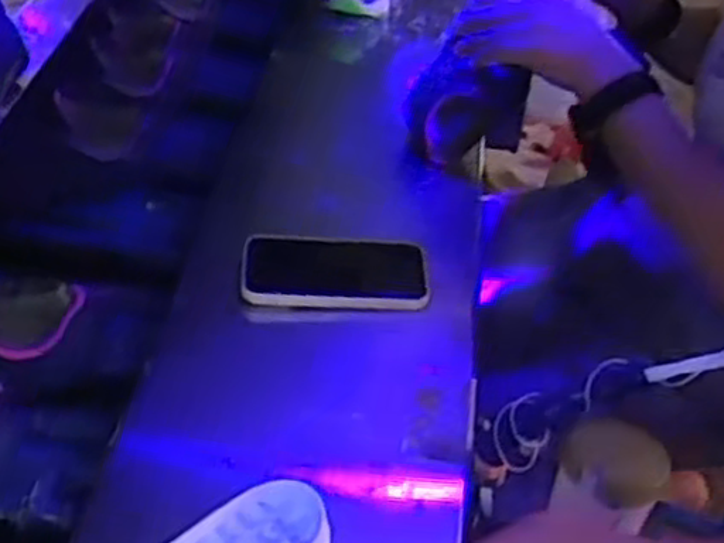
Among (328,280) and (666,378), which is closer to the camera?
(666,378)

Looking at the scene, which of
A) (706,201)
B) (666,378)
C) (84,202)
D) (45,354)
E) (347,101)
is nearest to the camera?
(666,378)

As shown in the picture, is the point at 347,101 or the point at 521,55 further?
the point at 347,101

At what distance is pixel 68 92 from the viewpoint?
924 mm

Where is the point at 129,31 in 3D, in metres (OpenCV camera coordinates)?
(-0.245, -0.253, 1.044)

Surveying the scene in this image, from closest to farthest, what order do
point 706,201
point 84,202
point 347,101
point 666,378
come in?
point 666,378 < point 706,201 < point 84,202 < point 347,101

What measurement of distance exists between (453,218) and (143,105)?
343mm

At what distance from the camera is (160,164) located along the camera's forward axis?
1.009 metres

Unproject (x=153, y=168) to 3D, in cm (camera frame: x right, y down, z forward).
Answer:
(-21.0, -10.3, 100.1)

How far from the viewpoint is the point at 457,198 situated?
0.932 metres

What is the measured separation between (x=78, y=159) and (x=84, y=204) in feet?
0.144

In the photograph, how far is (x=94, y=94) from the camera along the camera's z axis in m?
0.960

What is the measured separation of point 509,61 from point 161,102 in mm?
371

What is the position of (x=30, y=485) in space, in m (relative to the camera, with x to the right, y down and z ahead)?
(-0.235, 0.152, 0.701)

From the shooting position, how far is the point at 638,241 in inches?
40.30

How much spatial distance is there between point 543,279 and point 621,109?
1.224ft

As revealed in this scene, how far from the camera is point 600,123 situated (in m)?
0.876

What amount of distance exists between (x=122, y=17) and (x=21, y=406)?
46.9 cm

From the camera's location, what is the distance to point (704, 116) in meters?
0.858

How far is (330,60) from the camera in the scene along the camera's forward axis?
1210mm

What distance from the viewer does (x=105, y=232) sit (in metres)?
0.943

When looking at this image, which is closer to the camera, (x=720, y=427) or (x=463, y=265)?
(x=463, y=265)

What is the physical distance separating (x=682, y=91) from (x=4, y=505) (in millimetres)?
843
